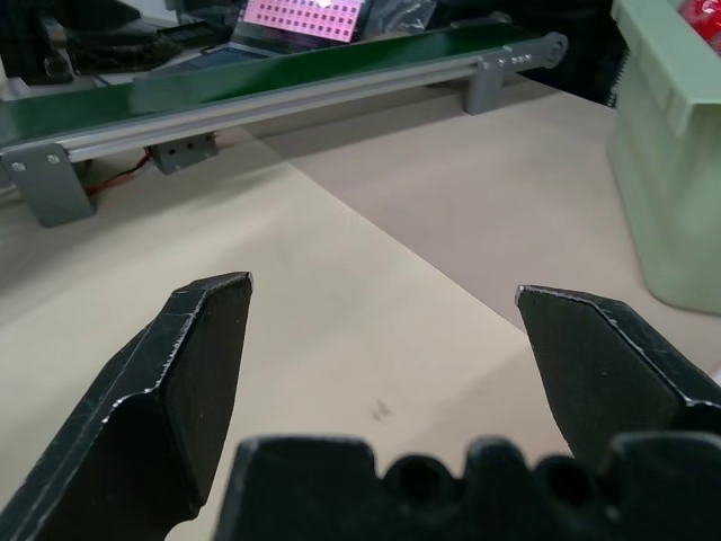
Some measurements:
Give me the depth of the point at x=174, y=361. A rough figure will do.
62 mm
Camera distance of the point at x=29, y=263? A rough figure will do.
329 mm
Between the point at x=174, y=361 and the point at x=276, y=175, what's the distance? A rough figure will do.
384 mm
Work out how far the point at x=548, y=61 is from the point at x=329, y=157. A rough figure will do.
312 mm
need distance the point at x=366, y=148 to the point at x=29, y=263
A rough figure will do.
318 mm
Can you tell how much farther the camera is from the point at x=548, y=61 than from the point at x=141, y=161? A rough figure will do.
119 mm
Where along the depth axis is the point at x=276, y=175, counting from the camera? A rough figure will do.
427 mm
